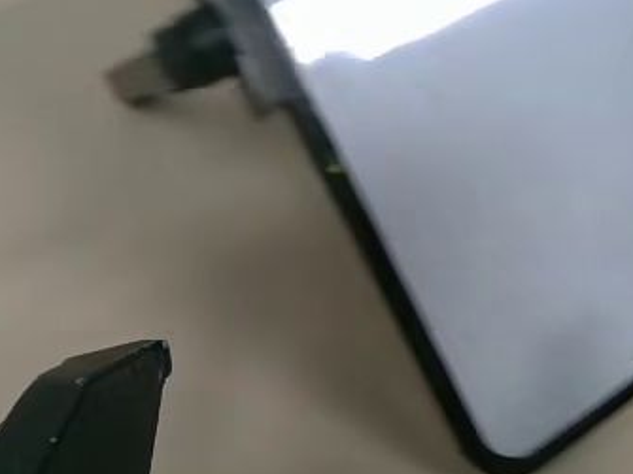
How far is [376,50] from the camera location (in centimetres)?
13.1

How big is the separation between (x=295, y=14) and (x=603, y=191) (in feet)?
0.22

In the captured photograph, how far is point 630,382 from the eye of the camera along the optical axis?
139 mm

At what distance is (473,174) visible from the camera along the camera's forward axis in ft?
0.44

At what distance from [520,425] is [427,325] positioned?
26 millimetres

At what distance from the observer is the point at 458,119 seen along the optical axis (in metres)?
0.13

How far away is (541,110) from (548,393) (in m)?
0.05

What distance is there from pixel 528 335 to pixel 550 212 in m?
0.02

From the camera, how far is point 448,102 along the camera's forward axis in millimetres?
133

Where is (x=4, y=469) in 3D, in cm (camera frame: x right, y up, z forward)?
(-2.7, -2.0, 6.5)

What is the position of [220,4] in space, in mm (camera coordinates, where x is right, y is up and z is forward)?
(-15, 36, 121)

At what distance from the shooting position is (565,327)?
5.38 inches

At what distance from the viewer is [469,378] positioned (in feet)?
0.43

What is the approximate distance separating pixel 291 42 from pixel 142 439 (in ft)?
0.23

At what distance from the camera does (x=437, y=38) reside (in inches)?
5.27

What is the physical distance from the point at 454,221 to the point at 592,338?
1.42 inches

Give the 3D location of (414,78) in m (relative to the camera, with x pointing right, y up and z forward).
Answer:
(0.017, 0.027, 0.132)

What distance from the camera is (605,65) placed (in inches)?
5.64
